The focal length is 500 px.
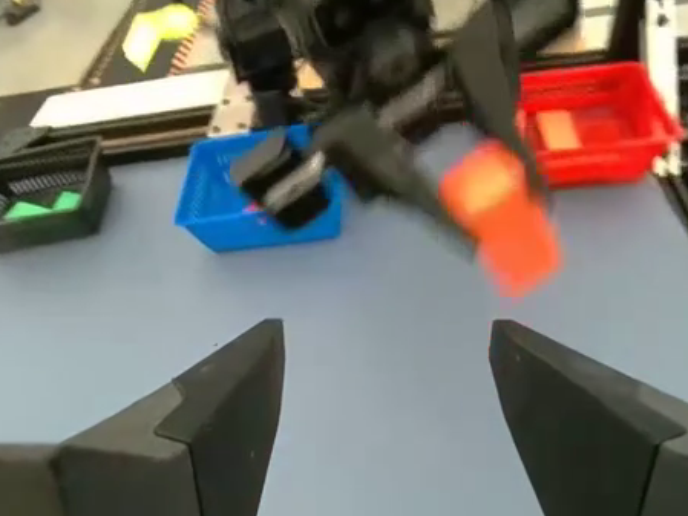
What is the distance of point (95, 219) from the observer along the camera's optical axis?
521 mm

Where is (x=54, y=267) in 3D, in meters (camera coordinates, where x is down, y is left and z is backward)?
(0.009, 0.300, -0.510)

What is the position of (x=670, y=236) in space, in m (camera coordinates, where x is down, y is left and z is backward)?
(-0.018, -0.266, -0.401)

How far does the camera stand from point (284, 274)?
0.450m

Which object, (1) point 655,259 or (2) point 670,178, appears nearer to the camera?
(1) point 655,259

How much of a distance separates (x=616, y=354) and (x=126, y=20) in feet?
11.210

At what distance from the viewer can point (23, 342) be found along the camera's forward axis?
1.492 feet

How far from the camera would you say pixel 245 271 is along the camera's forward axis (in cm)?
46.0

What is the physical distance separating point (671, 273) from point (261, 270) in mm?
338

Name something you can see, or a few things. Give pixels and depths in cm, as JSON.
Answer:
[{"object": "flat red rectangular tray", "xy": [598, 104], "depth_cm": 48.3}]

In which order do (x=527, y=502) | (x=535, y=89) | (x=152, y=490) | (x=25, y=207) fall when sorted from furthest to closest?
(x=25, y=207) → (x=535, y=89) → (x=527, y=502) → (x=152, y=490)

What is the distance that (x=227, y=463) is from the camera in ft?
0.232

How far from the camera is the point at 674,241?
15.66 inches

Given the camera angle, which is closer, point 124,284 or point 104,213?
point 124,284

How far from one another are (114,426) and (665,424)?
0.069 metres

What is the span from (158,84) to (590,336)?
24.69 inches

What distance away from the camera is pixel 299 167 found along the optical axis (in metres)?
0.256

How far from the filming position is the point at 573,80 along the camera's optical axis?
46.8cm
